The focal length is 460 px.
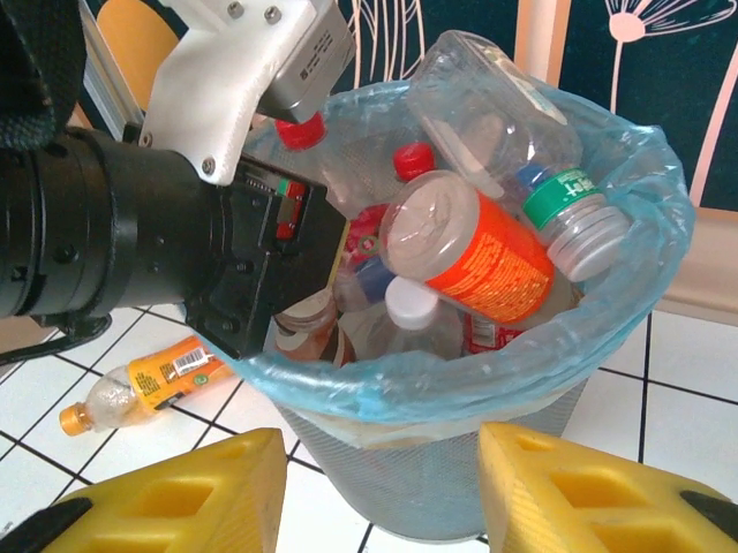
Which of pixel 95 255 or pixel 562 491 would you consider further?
pixel 95 255

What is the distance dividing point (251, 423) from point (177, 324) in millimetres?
198

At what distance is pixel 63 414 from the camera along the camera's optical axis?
46.1cm

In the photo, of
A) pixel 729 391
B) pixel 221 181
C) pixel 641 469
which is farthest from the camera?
pixel 729 391

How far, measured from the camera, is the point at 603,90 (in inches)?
16.34

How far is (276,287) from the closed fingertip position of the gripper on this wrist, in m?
0.08

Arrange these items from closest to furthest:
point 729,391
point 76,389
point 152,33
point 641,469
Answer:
point 641,469, point 729,391, point 76,389, point 152,33

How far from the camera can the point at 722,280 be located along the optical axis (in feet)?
1.58

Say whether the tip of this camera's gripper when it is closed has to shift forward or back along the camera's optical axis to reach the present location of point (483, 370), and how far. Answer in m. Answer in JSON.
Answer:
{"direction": "forward", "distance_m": 0.067}

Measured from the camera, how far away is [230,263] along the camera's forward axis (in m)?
0.16

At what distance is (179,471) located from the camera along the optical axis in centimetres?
7.1

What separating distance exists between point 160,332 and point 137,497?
1.882ft

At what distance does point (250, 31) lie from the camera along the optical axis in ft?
0.50

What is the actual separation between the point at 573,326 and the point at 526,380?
28 mm

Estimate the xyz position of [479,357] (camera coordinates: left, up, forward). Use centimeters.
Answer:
(-4.0, -2.7, 16.3)

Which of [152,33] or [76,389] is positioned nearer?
[76,389]

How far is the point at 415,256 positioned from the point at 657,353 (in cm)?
38.7

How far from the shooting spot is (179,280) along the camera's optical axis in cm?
15.4

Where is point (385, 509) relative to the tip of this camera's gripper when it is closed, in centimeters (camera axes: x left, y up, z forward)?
(-1.0, -12.7, 22.6)

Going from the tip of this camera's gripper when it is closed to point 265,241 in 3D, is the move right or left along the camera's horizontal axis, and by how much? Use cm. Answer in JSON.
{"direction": "left", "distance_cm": 3.6}

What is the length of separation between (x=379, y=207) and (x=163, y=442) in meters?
0.36

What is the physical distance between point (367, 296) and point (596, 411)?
291 mm

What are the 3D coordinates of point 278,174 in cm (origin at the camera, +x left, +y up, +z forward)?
(3.2, 3.8, 16.0)

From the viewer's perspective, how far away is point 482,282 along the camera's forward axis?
0.21 meters

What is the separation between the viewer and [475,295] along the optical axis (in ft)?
0.72

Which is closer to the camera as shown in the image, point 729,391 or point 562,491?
point 562,491

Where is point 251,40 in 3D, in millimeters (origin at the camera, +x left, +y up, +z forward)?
(39, 81, 152)
